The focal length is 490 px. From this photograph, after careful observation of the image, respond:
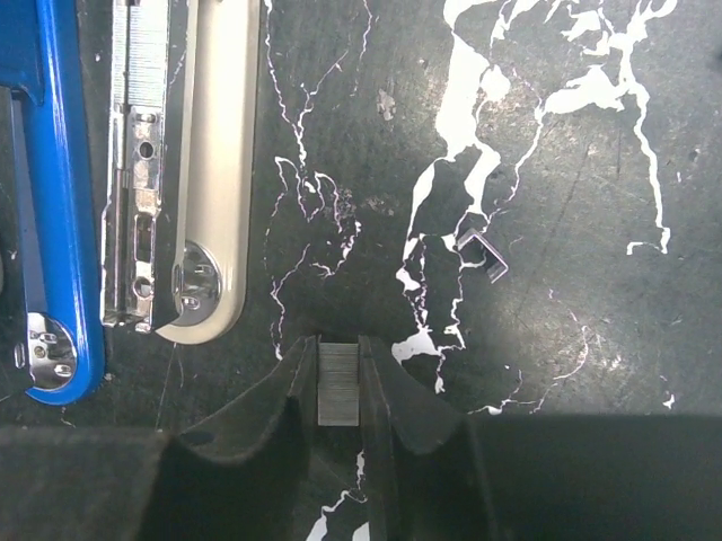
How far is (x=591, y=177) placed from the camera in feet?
0.440

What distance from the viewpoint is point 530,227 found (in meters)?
0.139

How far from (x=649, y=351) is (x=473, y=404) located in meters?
0.052

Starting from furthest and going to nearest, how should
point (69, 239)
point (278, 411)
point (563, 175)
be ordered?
1. point (69, 239)
2. point (563, 175)
3. point (278, 411)

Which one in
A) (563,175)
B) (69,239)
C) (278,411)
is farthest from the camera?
(69,239)

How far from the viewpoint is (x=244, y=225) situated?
149 millimetres

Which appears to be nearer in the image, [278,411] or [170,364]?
[278,411]

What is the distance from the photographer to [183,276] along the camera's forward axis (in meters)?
0.149

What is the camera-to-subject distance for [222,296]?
0.151 metres

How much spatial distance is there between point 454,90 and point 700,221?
0.243 feet

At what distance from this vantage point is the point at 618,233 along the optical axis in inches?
5.34

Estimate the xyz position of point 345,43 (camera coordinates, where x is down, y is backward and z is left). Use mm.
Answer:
(-64, -138, 4)

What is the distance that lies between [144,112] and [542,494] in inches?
4.84

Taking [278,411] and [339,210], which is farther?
[339,210]

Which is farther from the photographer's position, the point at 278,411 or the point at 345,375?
the point at 345,375

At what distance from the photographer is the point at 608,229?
0.446 feet

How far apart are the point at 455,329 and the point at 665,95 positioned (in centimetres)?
8.3

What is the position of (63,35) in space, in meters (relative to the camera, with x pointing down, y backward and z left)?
(-0.073, -0.147, 0.092)

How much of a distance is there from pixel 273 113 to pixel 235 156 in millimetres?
18

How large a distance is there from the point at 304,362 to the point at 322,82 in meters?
0.080

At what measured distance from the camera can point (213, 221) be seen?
0.476 feet

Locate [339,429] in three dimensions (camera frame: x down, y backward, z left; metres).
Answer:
(0.053, -0.162, 0.007)

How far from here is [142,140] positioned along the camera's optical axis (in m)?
0.124
